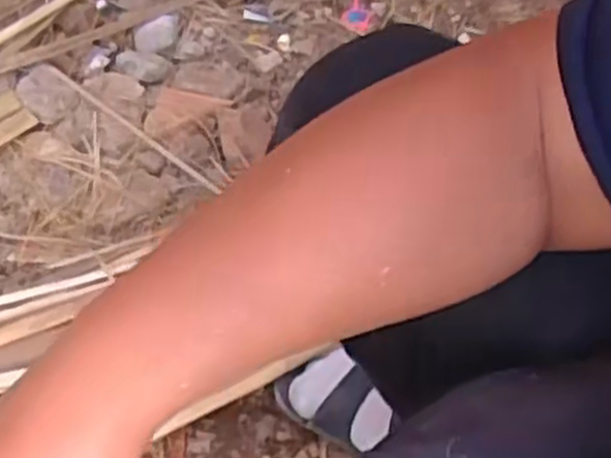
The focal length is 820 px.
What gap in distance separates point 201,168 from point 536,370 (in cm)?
54.5

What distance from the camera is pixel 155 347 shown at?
31.9cm

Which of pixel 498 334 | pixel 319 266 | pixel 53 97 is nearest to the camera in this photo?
pixel 319 266

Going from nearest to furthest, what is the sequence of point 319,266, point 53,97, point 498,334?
1. point 319,266
2. point 498,334
3. point 53,97

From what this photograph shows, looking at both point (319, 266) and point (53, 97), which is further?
point (53, 97)

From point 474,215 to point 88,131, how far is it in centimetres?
62.7

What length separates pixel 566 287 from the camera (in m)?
0.408

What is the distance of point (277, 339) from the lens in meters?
0.333

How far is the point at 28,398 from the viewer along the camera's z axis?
1.075 ft

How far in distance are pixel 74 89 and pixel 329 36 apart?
0.298m

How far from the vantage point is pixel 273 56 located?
93.4 centimetres

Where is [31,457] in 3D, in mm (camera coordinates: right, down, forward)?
(-105, 86, 319)

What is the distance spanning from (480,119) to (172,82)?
2.054ft

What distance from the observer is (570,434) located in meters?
0.360

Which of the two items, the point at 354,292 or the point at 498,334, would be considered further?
the point at 498,334

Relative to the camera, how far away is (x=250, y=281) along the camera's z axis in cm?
32.5

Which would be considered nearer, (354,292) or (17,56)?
(354,292)

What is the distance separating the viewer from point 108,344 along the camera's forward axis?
12.69 inches

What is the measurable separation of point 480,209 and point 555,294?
89 mm

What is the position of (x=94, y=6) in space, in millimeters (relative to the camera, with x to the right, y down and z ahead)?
(-249, -261, 925)

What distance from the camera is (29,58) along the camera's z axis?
0.894 m

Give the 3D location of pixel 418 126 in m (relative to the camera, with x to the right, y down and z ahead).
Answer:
(0.047, -0.043, 0.339)

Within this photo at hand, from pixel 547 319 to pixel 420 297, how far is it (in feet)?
0.286
